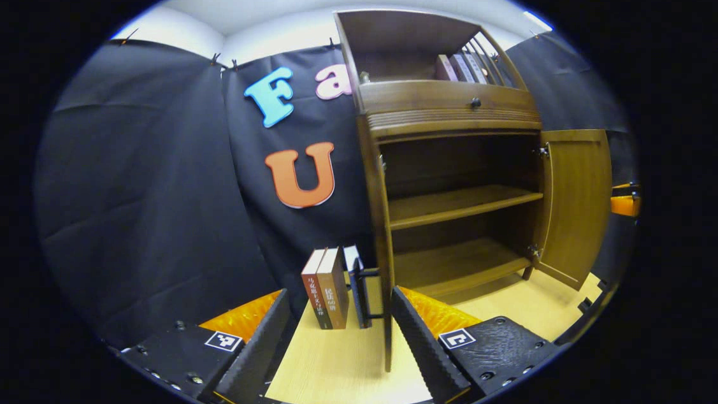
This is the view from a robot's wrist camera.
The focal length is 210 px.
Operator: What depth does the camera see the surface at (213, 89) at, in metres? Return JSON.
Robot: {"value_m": 0.605}
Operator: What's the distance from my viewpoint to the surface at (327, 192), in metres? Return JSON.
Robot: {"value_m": 0.729}
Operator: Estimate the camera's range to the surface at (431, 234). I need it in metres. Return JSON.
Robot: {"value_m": 0.762}
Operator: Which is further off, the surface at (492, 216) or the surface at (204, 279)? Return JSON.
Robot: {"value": "surface at (492, 216)"}
